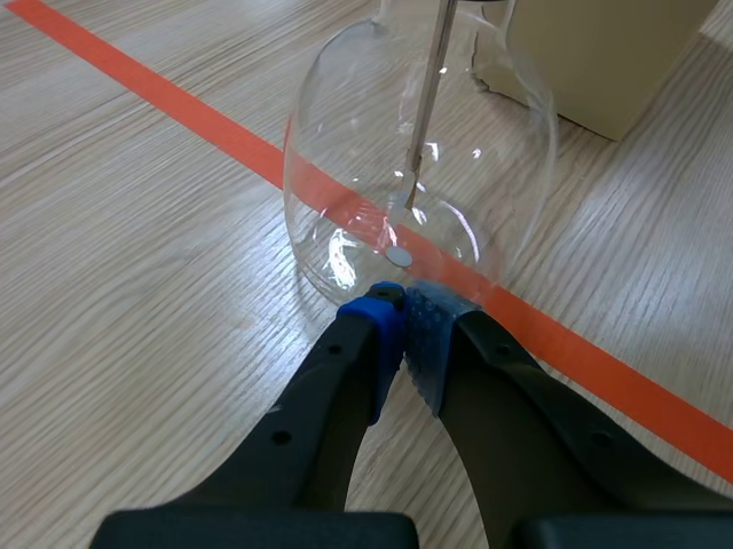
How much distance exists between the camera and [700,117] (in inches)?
10.80

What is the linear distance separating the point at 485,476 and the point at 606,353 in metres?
0.103

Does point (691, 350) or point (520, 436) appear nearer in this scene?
point (520, 436)

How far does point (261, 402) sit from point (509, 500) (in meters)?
0.094

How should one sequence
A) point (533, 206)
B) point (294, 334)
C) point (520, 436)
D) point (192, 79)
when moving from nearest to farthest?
point (520, 436), point (294, 334), point (533, 206), point (192, 79)

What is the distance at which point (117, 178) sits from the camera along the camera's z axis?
0.213 meters

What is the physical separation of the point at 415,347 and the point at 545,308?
0.256ft

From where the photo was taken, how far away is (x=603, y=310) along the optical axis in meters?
0.193

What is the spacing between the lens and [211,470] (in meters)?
0.147

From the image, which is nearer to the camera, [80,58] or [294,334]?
[294,334]

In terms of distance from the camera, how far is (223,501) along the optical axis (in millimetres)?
65

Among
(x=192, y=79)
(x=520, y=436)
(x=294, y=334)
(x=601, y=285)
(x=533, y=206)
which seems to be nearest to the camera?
(x=520, y=436)

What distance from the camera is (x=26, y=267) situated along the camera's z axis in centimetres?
18.4

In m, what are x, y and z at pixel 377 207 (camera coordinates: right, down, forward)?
(0.004, -0.040, 0.232)

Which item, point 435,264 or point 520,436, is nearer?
point 520,436

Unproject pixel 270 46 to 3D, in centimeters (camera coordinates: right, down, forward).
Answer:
(-6.2, -15.0, 28.1)

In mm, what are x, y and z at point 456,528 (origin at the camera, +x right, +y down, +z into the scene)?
(28, 79, 143)

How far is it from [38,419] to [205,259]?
82 mm

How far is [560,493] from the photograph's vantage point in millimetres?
79

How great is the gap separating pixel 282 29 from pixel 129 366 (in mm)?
238

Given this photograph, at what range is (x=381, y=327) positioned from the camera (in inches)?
4.95

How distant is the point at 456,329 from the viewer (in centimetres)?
11.8

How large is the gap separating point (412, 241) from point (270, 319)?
8.2 centimetres
